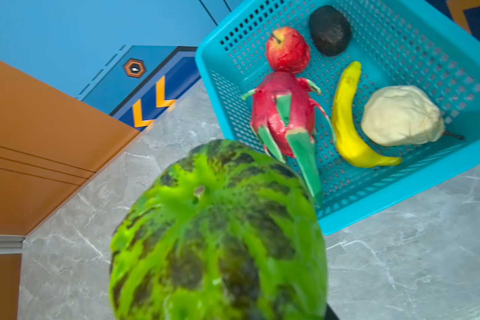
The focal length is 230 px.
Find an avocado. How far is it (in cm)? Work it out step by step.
Pixel: (330, 30)
Edges: (314, 10), (344, 51)
Size in pixels = √((344 − 314)² + (51 − 10)²) = 51 px
True size ≈ 8.0 cm
Distance from the camera = focal length × true size ÷ size in pixels = 230 × 8.0 ÷ 51 = 36.1 cm
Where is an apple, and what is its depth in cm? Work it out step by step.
Pixel: (287, 49)
Edges: (267, 59), (306, 43)
Size in pixels = √((306 − 267)² + (59 − 43)²) = 42 px
True size ≈ 6.5 cm
Distance from the camera = focal length × true size ÷ size in pixels = 230 × 6.5 ÷ 42 = 35.6 cm
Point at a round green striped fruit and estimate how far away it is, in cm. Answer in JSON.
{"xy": [216, 260], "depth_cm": 5.6}
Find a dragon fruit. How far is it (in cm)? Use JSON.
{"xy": [284, 111], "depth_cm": 29.8}
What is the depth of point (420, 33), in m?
0.250
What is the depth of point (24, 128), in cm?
50.6
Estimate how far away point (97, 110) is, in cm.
54.0
